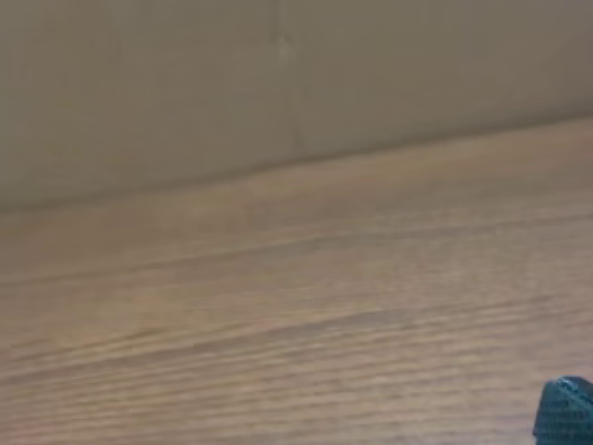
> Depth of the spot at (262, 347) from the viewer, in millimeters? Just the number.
409
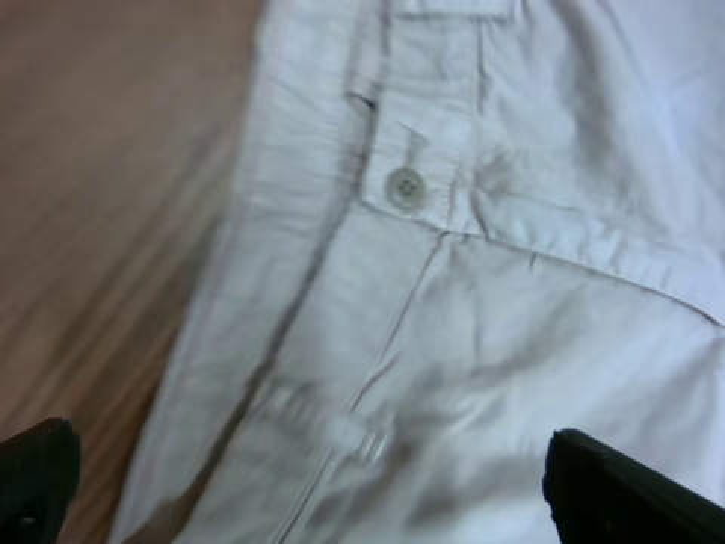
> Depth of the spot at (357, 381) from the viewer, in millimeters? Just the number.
219
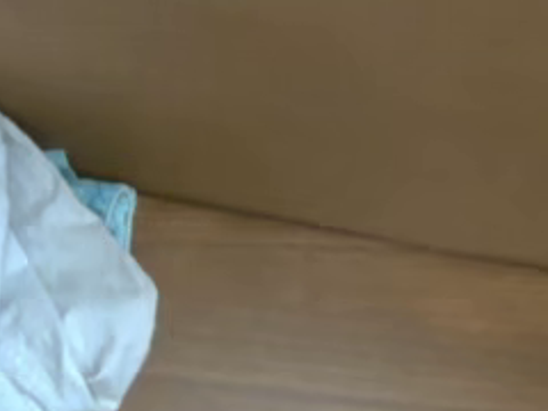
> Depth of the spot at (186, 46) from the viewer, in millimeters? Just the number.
522
